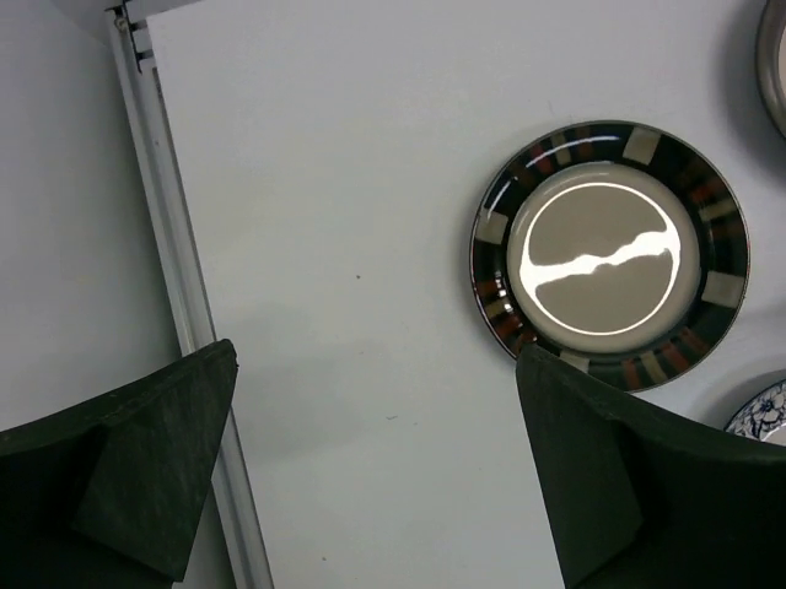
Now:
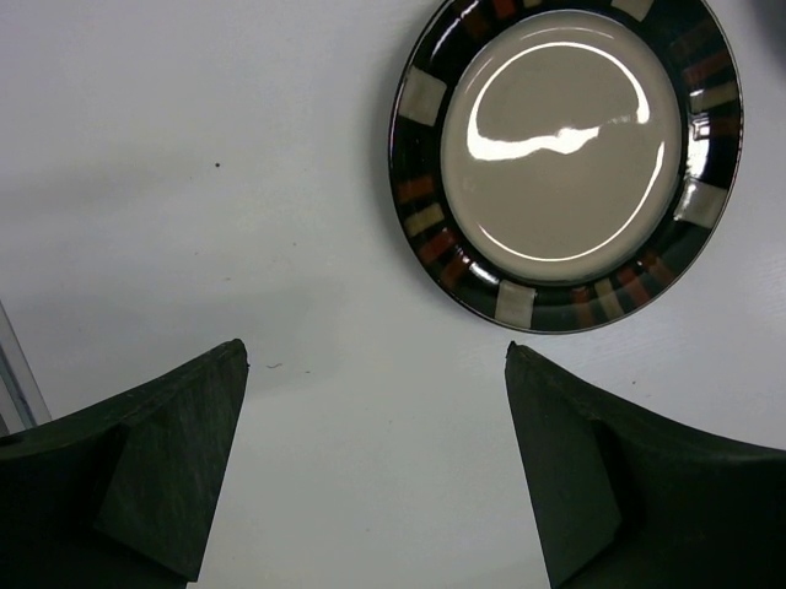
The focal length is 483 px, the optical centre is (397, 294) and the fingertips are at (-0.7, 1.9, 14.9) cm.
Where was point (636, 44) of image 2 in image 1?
[650, 180]
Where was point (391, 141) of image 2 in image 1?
[471, 256]
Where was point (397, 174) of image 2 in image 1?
[476, 277]
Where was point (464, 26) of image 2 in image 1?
[517, 180]
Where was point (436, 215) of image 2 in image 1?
[506, 305]
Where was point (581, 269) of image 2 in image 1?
[627, 342]
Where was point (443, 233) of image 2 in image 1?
[512, 317]
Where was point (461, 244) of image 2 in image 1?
[526, 325]
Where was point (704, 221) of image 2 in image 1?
[729, 302]
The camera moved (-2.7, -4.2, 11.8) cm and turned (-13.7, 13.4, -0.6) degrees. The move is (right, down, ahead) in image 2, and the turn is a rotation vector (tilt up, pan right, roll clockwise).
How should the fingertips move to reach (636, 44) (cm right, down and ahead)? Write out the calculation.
Match in image 1: (650, 180)
Lens distortion: small
Without the rotation = (650, 180) rotated by (13.7, -13.4, 0.6) degrees = (536, 67)
Shift in x = 536 − 636 = -100 px
Pixels from centre = 536 − 397 = 139 px
Depth = (focal length × move right − pixels from centre × move ahead) ÷ shift = (483 × (-2.7) − 139 × 11.8) ÷ (-100) = (-1304.1 − 1640.2) ÷ (-100) = -2944.3 ÷ (-100) = 29.4 cm
Right of the camera ≈ 14.8 cm
Down from the camera ≈ -15.5 cm
Offset = (right, down, depth) − fingertips = (14.8, -15.5, 29.4) − (-0.7, 1.9, 14.9) = (15.5, -17.4, 14.5) cm
Between the fingers? no
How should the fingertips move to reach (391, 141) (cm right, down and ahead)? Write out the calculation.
Match in image 1: (471, 256)
Lens distortion: small
Without the rotation = (471, 256) rotated by (13.7, -13.4, 0.6) degrees = (359, 136)
Shift in x = 359 − 391 = -32 px
Pixels from centre = 359 − 397 = -38 px
Depth = (focal length × move right − pixels from centre × move ahead) ÷ shift = (483 × (-2.7) − (-38) × 11.8) ÷ (-32) = (-1304.1 − (-448.4)) ÷ (-32) = -855.7 ÷ (-32) = 26.7 cm
Right of the camera = (x − centre x) × depth ÷ focal length = (391 − 397) × 26.7 ÷ 483 = -0.3 cm
Down from the camera = (y − centre y) × depth ÷ focal length = (141 − 294) × 26.7 ÷ 483 = -8.5 cm
Offset = (right, down, depth) − fingertips = (-0.3, -8.5, 26.7) − (-0.7, 1.9, 14.9) = (0.4, -10.4, 11.8) cm
Between the fingers? no
